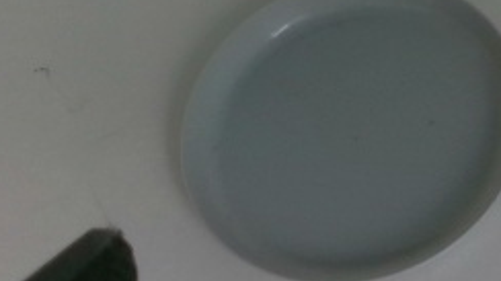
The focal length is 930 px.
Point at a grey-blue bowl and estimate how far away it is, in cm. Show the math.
Location: (354, 124)
Opposite edges: (212, 228), (493, 27)
Span in the image = sqrt((493 - 212)^2 + (228 - 27)^2) = 345 px
Physical span: about 18.2 cm
Distance from the camera = focal length * physical span / span in the image = 930 * 18.2 / 345 = 49.1 cm
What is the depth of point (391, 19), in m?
0.53
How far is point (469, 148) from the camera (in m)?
0.48
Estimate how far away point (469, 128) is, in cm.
48.5
